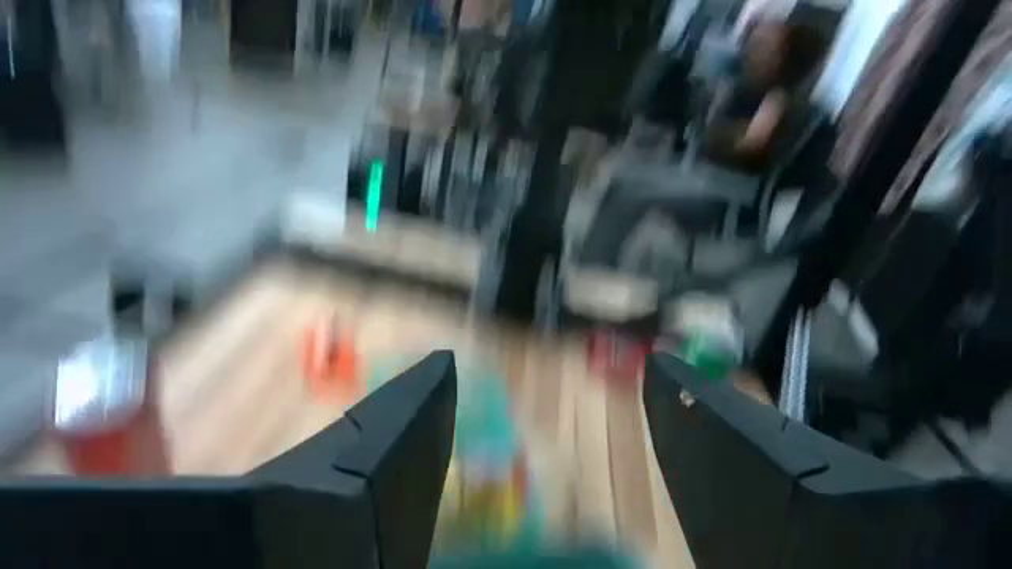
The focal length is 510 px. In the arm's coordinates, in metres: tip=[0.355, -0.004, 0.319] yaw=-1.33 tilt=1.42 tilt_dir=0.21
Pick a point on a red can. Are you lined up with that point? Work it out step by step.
Red can: at (106, 418)
Where the gripper would land if it went straight down: below the picture
Offset right in the picture: about -0.237 m
Offset up in the picture: about 0.161 m
Picture right, in the arm's axes = (cos(yaw), sin(yaw)) = (cos(-1.33), sin(-1.33)) = (0.238, -0.971)
Picture up, in the arm's axes = (-sin(yaw), cos(yaw)) = (0.971, 0.238)
Move = offset right * picture right + offset up * picture up = -0.237 * (0.238, -0.971) + 0.161 * (0.971, 0.238) = (0.100, 0.268) m
Target = tip + move = (0.355, -0.004) + (0.100, 0.268) = (0.455, 0.264) m
Distance to move = sqrt(0.100^2 + 0.268^2) = 0.286 m
Lined up (within 0.02 m)? 0.286 >= 0.02, so no
